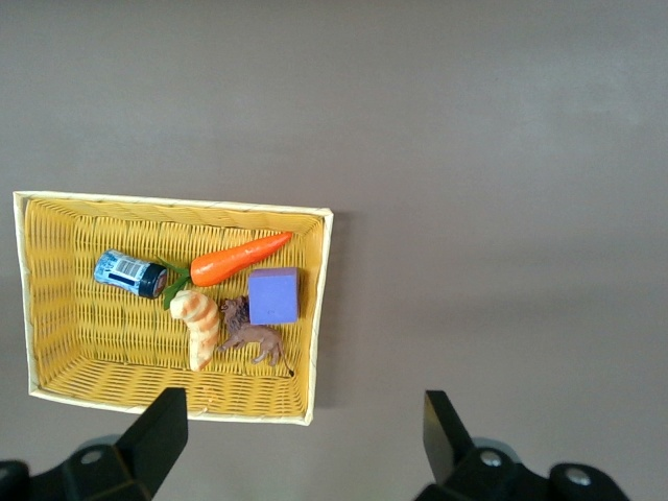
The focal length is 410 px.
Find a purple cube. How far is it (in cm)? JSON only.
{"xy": [272, 286], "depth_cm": 50.9}
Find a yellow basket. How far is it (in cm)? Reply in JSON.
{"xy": [105, 347], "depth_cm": 59.0}
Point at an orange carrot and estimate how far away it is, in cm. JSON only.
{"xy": [212, 268], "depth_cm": 53.0}
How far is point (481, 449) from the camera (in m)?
0.11
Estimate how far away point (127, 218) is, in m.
0.55
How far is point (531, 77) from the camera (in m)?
0.52
